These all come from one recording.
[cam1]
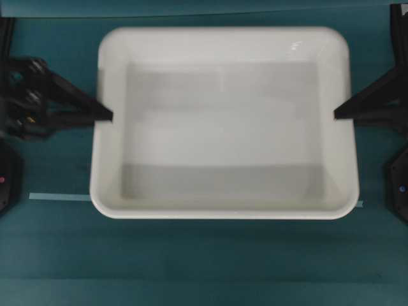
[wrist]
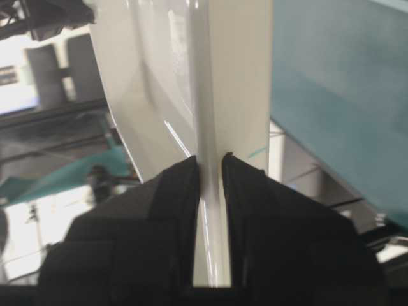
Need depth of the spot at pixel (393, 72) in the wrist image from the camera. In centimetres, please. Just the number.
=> 53.2
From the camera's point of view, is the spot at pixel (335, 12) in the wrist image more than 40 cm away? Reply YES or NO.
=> YES
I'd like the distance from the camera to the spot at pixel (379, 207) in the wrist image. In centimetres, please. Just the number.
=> 63.1
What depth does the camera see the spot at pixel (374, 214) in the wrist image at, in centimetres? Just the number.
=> 65.8
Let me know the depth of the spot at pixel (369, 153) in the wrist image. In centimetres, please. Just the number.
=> 62.0
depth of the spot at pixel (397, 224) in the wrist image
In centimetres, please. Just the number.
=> 60.3
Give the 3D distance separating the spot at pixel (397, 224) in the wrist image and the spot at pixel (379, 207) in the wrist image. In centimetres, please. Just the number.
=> 3.8
